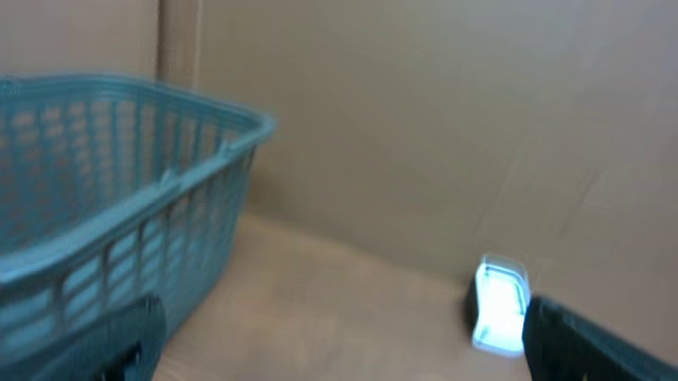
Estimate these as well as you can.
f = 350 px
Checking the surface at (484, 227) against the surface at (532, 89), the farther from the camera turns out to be the surface at (484, 227).
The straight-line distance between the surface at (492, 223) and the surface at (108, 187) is 27.8 inches.
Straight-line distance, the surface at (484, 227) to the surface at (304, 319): 15.5 inches.
